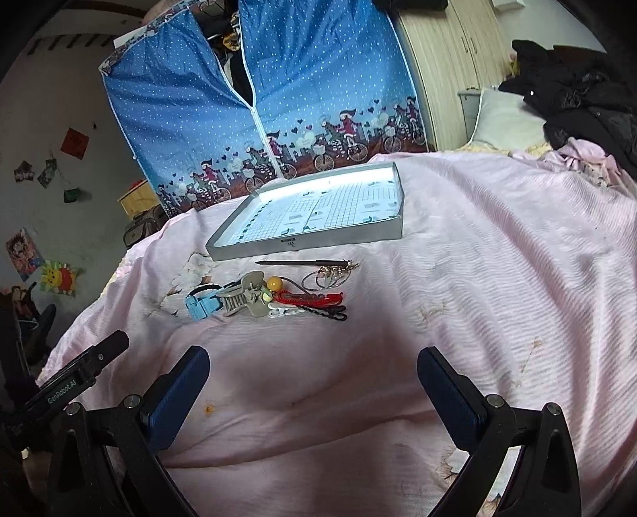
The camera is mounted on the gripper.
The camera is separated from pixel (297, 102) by 95.4 cm.
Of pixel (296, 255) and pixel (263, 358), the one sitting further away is pixel (296, 255).
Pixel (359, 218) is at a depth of 38.8 cm.
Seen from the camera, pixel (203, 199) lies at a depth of 122.2 cm.
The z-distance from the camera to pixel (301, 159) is 111.0 cm.
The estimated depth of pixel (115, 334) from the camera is 14.9 cm.
